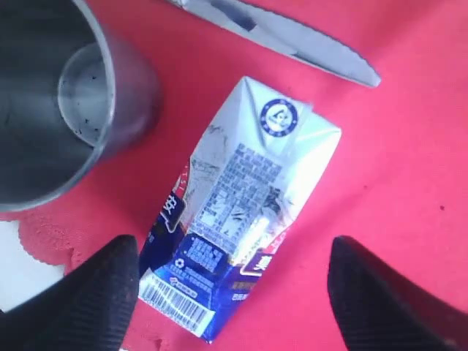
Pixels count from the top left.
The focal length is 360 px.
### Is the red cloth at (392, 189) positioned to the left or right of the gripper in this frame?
right

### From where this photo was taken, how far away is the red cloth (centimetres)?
about 17.7 centimeters

